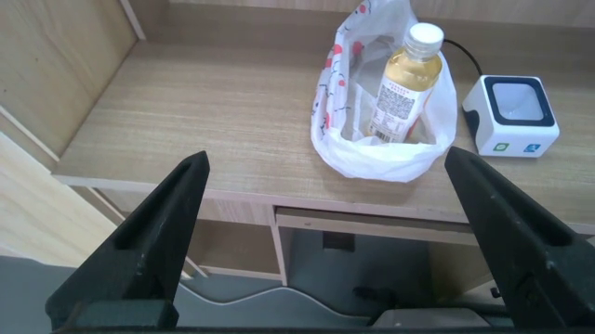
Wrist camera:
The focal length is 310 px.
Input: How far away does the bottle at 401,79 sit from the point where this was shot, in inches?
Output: 14.0 in or so.
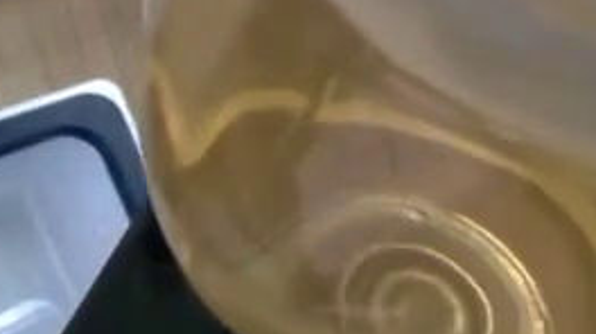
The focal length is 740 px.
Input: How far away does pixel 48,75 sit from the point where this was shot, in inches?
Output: 12.5 in or so.
